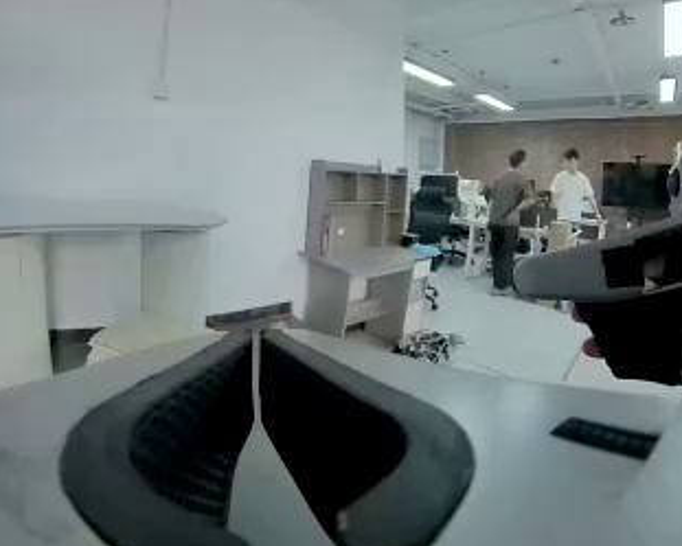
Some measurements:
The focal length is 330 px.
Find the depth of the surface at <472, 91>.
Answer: 425.8 cm
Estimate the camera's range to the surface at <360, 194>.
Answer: 226.2 cm
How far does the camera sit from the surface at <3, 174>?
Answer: 91.0 cm
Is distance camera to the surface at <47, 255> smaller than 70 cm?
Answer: No
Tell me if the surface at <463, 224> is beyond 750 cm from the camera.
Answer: No
